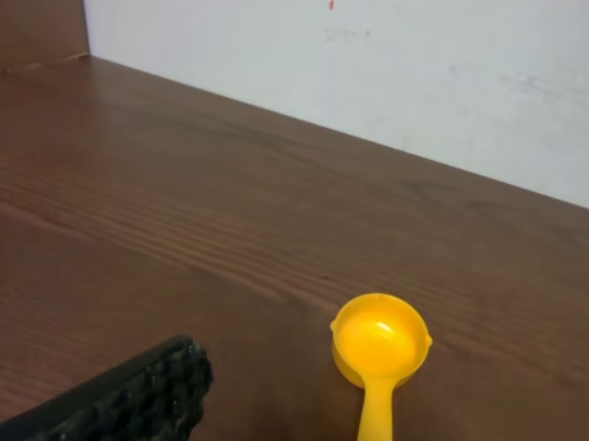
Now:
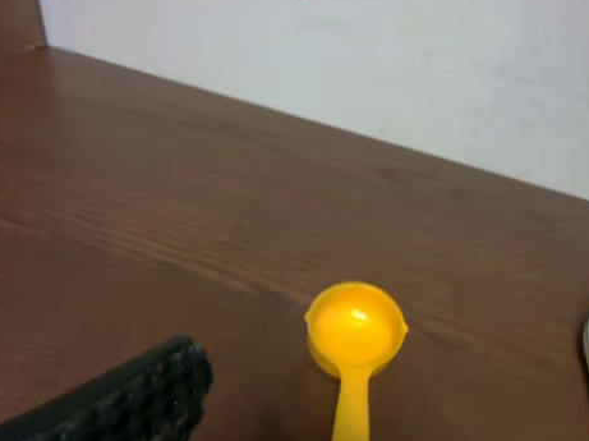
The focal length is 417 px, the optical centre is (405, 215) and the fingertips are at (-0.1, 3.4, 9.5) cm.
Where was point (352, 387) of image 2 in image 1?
[376, 398]
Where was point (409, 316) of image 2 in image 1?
[432, 328]
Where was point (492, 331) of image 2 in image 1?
[514, 347]
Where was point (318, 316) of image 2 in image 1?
[344, 326]
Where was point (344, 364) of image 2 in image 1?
[368, 375]
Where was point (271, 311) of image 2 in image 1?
[296, 318]
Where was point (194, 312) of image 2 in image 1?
[222, 316]
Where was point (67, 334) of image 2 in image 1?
[103, 332]
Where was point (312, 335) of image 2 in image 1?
[337, 344]
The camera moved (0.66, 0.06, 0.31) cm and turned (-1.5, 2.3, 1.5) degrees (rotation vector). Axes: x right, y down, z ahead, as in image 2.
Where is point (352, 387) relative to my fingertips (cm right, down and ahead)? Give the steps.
Match in image 1: (376, 398)
Lens distortion: small
Without the rotation = (376, 398) rotated by (1.5, -2.3, -1.5) degrees = (364, 387)
Parallax in x = 364 - 352 = 12 px
Pixels from centre = 364 - 405 = -41 px
Depth = (focal length · move right - pixels from centre · move ahead) / parallax = (417 · 0.66 - (-41) · 0.31) / 12 = (275.22 - (-12.71)) / 12 = 287.93 / 12 = 24.0 cm
Right of the camera = (x - centre x) · depth / focal length = (352 - 405) · 24.0 / 417 = -3.1 cm
Down from the camera = (y - centre y) · depth / focal length = (387 - 215) · 24.0 / 417 = 9.9 cm
From the fingertips = (right, down, depth) - fingertips = (-3.1, 9.9, 24.0) - (-0.1, 3.4, 9.5) = (-3.0, 6.5, 14.5) cm
Is that point where the fingertips would close? no
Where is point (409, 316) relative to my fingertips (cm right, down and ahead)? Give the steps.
Match in image 1: (432, 328)
Lens distortion: small
Without the rotation = (432, 328) rotated by (1.5, -2.3, -1.5) degrees = (418, 316)
Parallax in x = 418 - 409 = 9 px, too small to triangulate
Estimated depth ≈ 33.0 cm
Right of the camera = (x - centre x) · depth / focal length = (409 - 405) · 33.0 / 417 = 0.3 cm
Down from the camera = (y - centre y) · depth / focal length = (316 - 215) · 33.0 / 417 = 8.0 cm
From the fingertips = (right, down, depth) - fingertips = (0.3, 8.0, 33.0) - (-0.1, 3.4, 9.5) = (0.4, 4.6, 23.5) cm
Is that point where the fingertips would close? no
